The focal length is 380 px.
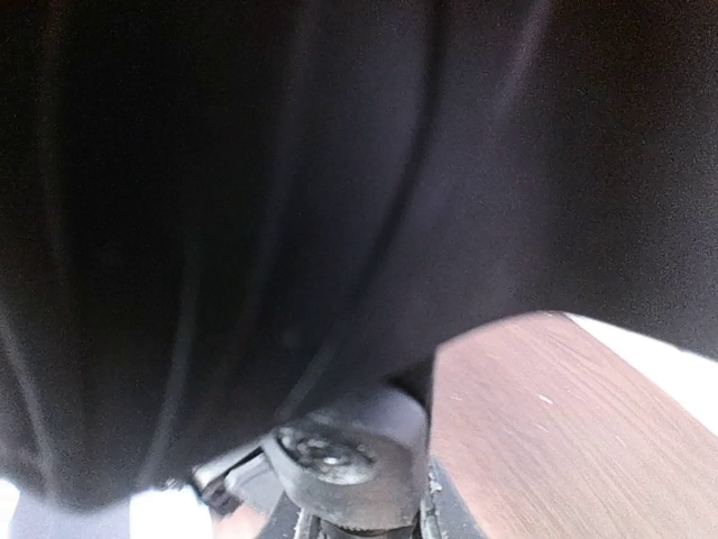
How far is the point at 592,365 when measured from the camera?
1.798ft

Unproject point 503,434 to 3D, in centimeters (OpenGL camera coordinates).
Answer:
(19.8, -23.8, -48.5)

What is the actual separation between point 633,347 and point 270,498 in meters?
0.672

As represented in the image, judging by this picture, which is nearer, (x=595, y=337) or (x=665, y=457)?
(x=665, y=457)

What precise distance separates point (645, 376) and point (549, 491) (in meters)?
0.272

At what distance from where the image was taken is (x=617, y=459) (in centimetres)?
39.5

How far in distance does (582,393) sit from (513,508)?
0.223 m

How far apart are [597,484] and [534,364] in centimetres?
24.0

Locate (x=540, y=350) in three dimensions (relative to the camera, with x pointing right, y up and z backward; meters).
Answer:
(0.305, -0.145, -0.605)

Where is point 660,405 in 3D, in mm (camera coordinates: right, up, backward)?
(459, -215, -440)

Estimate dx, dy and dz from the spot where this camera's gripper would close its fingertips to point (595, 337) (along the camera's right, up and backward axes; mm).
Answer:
(417, -73, -505)

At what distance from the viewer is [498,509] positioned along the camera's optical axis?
1.275 ft

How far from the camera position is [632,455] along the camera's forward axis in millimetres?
392

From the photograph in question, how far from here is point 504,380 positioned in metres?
0.569

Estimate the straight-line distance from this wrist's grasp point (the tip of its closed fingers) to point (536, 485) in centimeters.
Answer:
44.5

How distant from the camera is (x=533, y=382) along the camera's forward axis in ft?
1.808

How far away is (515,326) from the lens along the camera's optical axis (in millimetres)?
672

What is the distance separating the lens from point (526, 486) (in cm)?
40.5

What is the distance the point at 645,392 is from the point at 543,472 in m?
0.229

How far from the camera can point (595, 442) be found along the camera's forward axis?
1.406 feet

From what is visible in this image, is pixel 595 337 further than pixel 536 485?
Yes

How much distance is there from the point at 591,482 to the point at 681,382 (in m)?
0.258
